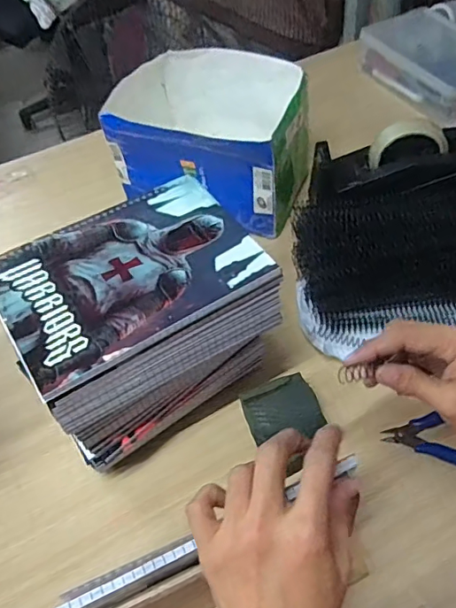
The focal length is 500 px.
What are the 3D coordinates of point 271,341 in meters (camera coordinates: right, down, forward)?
(0.053, 0.046, 0.584)

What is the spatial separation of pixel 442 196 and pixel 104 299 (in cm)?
44.1

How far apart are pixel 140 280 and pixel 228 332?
0.08 m

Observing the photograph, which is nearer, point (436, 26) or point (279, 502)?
point (279, 502)

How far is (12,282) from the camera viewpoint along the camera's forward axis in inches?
16.54

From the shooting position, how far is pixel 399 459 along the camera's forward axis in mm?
458

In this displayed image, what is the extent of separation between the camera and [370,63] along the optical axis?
92.7cm

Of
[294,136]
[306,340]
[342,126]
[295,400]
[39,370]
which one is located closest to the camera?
[39,370]

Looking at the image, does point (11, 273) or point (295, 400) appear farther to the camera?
point (295, 400)

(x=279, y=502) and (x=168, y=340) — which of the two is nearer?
(x=279, y=502)

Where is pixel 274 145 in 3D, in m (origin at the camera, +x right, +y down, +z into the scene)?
(0.056, -0.177, 0.596)

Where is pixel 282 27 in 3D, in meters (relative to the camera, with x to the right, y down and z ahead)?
(0.138, -0.657, 1.287)

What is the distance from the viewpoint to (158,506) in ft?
1.53

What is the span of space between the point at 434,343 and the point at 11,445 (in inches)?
17.20

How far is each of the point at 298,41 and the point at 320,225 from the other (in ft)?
2.74

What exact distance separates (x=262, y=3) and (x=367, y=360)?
1.19 m

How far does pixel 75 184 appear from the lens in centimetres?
78.7

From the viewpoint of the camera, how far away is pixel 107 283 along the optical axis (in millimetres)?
409

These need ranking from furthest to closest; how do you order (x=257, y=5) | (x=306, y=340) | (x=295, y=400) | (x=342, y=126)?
(x=257, y=5), (x=342, y=126), (x=306, y=340), (x=295, y=400)

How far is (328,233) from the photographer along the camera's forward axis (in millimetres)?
635

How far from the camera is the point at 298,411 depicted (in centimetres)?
49.1

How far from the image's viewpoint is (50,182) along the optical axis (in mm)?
803

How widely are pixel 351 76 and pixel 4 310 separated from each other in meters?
0.80
